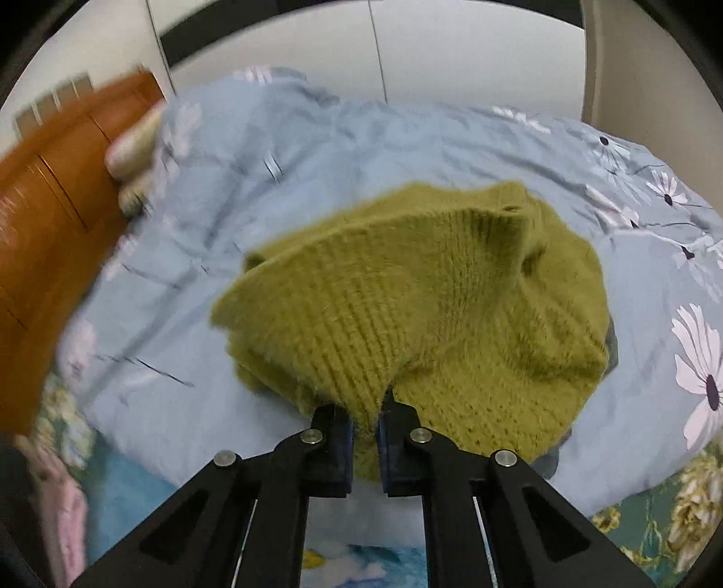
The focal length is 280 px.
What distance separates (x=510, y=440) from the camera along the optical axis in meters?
0.137

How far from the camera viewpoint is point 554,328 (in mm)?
163

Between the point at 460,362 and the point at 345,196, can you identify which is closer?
the point at 460,362

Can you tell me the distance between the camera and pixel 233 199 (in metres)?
0.490

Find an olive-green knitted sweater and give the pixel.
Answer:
[420, 308]

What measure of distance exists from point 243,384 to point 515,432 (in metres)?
0.239

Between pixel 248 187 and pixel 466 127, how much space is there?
0.579m

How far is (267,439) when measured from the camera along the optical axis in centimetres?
21.5

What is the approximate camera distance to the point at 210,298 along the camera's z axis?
331 millimetres

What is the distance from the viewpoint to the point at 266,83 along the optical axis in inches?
20.75

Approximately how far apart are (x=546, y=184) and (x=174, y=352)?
0.647 metres

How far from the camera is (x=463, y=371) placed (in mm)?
161

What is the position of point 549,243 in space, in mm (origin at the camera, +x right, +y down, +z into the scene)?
(182, -64, 217)

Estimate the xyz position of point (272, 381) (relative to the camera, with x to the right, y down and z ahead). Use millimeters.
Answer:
(-70, 57, 206)

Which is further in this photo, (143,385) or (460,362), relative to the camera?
(143,385)

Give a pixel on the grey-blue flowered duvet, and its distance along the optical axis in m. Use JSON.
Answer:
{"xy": [280, 190], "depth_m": 0.521}

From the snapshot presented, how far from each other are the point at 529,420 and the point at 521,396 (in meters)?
0.017

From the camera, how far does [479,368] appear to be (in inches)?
6.43

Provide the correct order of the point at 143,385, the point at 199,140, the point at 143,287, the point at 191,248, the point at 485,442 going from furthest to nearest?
the point at 199,140 → the point at 191,248 → the point at 143,287 → the point at 143,385 → the point at 485,442
